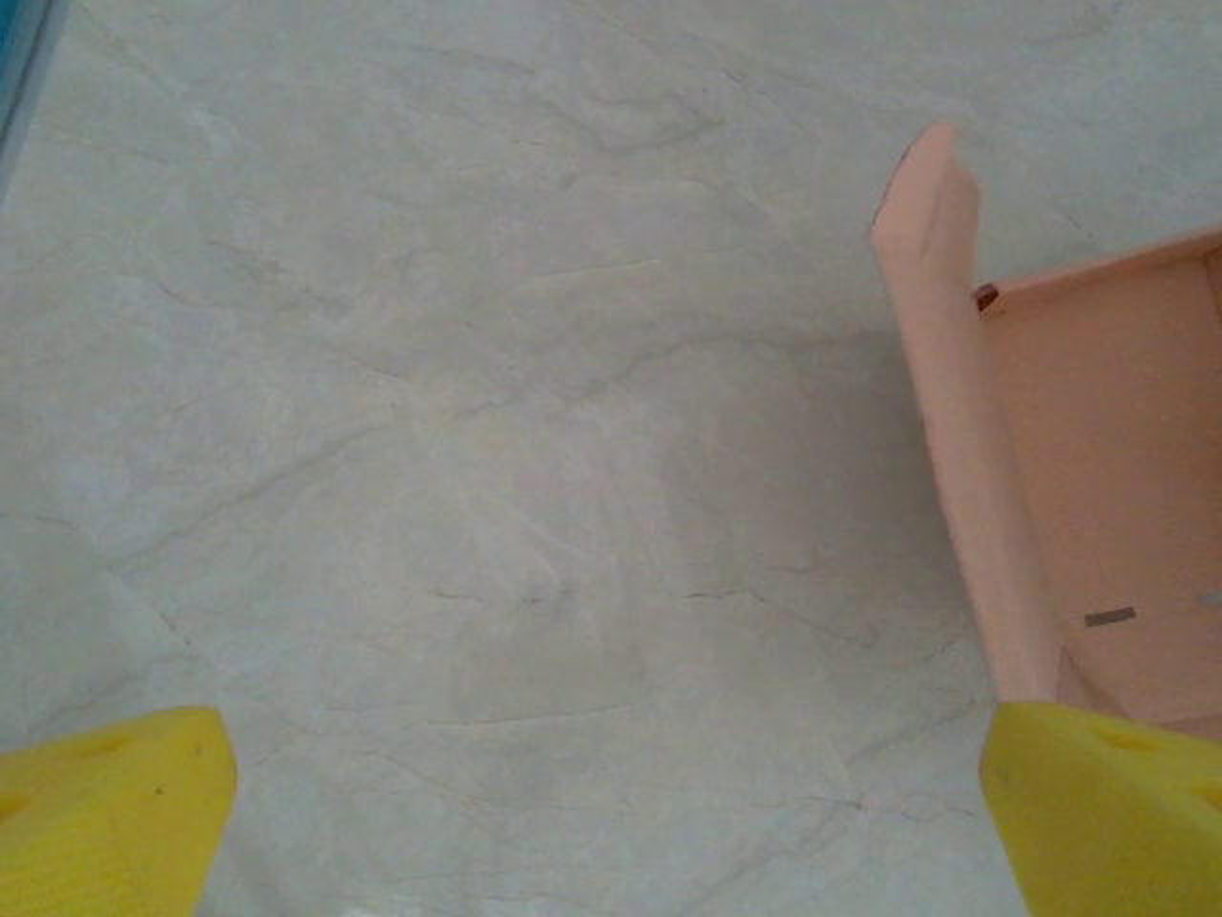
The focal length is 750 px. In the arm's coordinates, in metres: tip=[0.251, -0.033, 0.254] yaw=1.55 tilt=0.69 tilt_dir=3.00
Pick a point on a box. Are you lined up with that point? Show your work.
Box: pixel (1066, 383)
Where the gripper would land if lowered straight down: (547, 667)
Gap right in the picture ≈ 0.227 m
Gap up in the picture ≈ 0.120 m
Picture right, in the arm's axes = (cos(yaw), sin(yaw)) = (cos(1.55), sin(1.55)) = (0.021, 1.000)
Picture up, in the arm's axes = (-sin(yaw), cos(yaw)) = (-1.000, 0.021)
Move = gap right · picture right + gap up · picture up = 0.227 · (0.021, 1.000) + 0.120 · (-1.000, 0.021) = (-0.115, 0.230) m
Goal = tip + move = (0.251, -0.033) + (-0.115, 0.230) = (0.136, 0.197) m
Distance to move = √((-0.115)² + 0.230²) = 0.257 m
Lined up (within 0.02 m)? 0.257 ≥ 0.02, so no
